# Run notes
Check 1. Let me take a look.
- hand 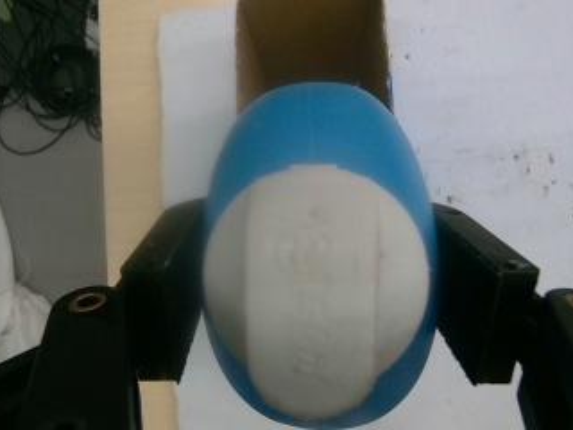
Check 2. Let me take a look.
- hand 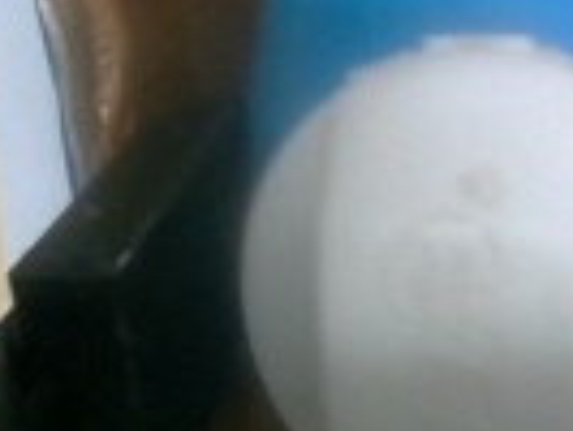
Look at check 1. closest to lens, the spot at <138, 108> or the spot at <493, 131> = spot at <493, 131>
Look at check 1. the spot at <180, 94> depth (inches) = 17
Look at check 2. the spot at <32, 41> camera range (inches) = 11
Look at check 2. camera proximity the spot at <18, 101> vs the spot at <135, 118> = spot at <135, 118>
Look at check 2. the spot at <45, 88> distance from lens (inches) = 11
